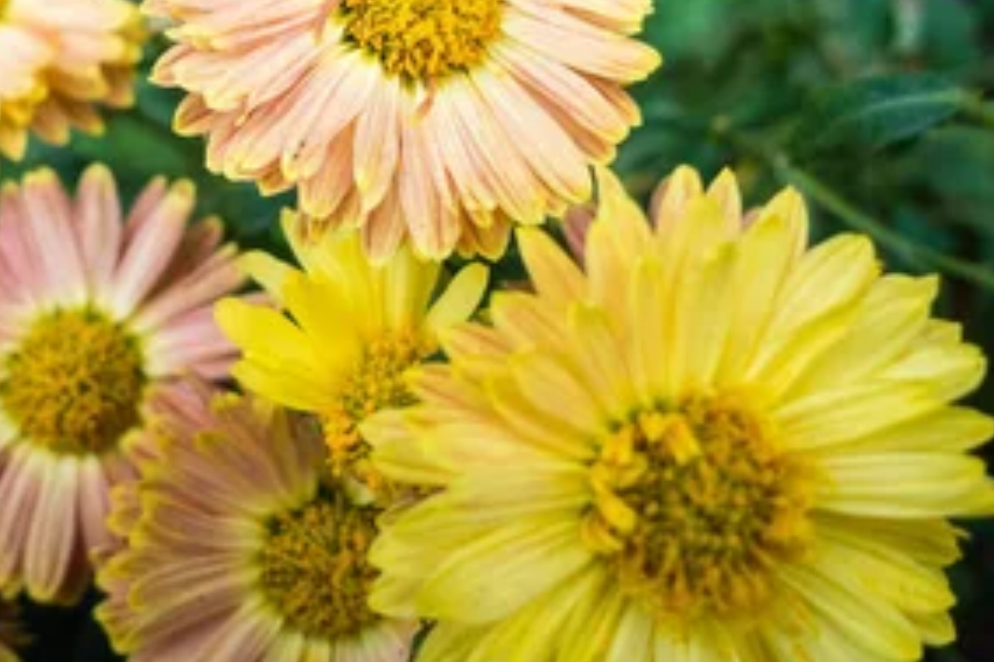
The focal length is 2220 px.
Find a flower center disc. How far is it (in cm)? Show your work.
Pixel: (698, 509)
Edge pixels: (607, 439), (775, 569)
Span in pixels = √((775 − 607)² + (569 − 439)²) = 212 px
Actual span ≈ 2.0 cm
Distance from the camera = focal length × actual span ÷ span in pixels = 2220 × 2.0 ÷ 212 = 20.9 cm
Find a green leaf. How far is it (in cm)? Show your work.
Pixel: (876, 110)
Edge pixels: (799, 127), (964, 96)
Span in pixels = √((964 − 799)² + (127 − 96)²) = 168 px
Actual span ≈ 1.8 cm
Distance from the camera = focal length × actual span ÷ span in pixels = 2220 × 1.8 ÷ 168 = 23.8 cm
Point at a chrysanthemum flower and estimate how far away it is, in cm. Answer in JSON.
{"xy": [400, 12], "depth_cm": 23.1}
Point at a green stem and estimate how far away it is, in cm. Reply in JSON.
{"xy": [974, 267], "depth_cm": 24.3}
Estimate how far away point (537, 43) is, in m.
0.226
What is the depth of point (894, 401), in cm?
20.5
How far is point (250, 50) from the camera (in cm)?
22.2
